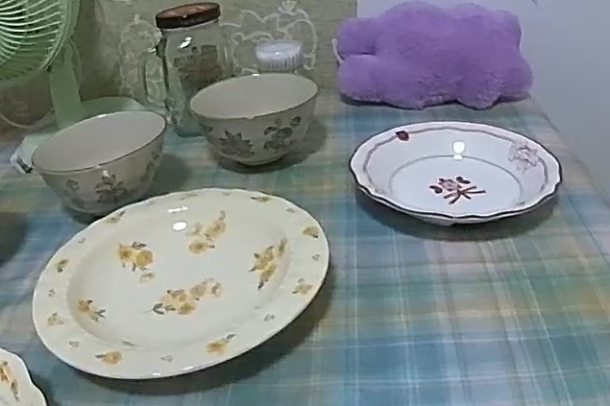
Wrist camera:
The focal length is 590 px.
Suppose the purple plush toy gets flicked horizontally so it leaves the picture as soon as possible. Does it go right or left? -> right
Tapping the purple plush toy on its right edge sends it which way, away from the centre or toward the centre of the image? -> toward the centre
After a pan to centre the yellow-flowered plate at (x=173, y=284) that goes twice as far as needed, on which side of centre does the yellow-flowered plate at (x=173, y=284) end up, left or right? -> right
